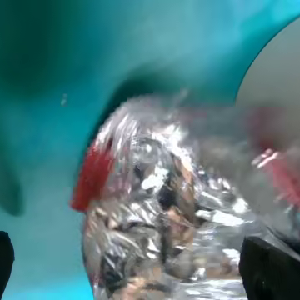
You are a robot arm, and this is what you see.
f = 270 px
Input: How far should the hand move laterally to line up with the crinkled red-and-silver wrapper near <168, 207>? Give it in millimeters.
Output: 15 mm to the right
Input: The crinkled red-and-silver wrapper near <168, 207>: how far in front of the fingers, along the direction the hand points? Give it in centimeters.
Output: 0.6 cm
